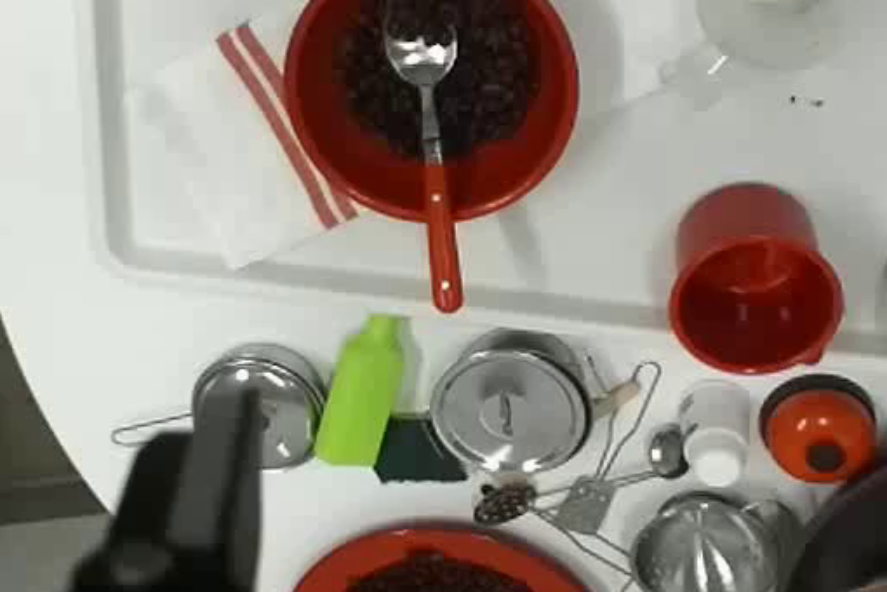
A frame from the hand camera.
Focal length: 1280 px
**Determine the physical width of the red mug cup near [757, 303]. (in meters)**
0.090 m

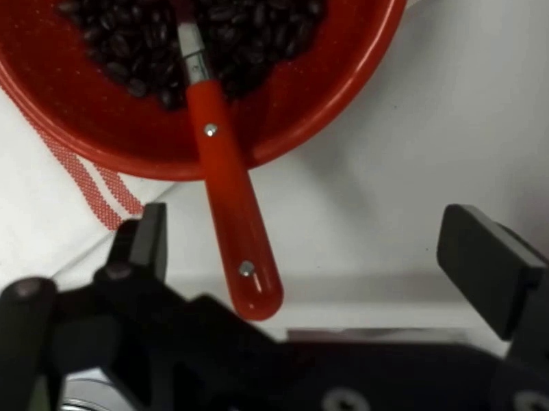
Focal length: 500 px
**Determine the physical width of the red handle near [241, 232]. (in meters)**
0.016 m

